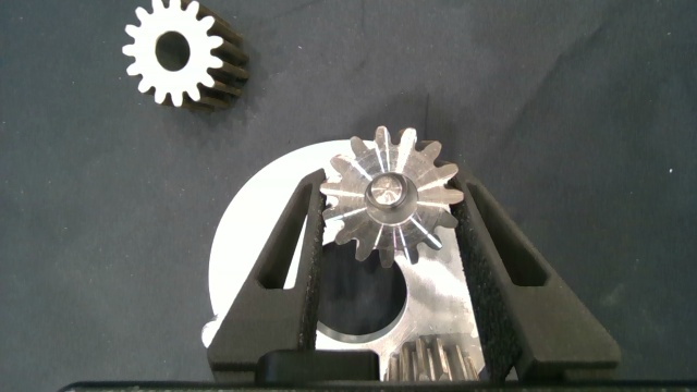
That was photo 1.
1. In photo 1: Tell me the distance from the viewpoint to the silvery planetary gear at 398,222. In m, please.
0.104 meters
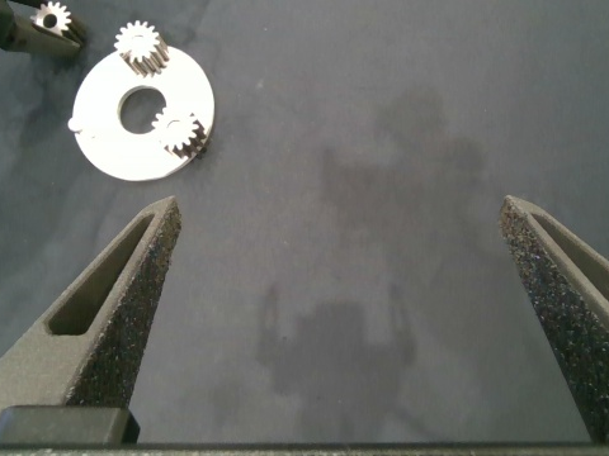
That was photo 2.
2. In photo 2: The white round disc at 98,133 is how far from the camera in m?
0.386 meters
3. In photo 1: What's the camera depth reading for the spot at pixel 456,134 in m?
0.153 meters
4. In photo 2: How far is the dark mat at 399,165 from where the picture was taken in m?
0.373 meters
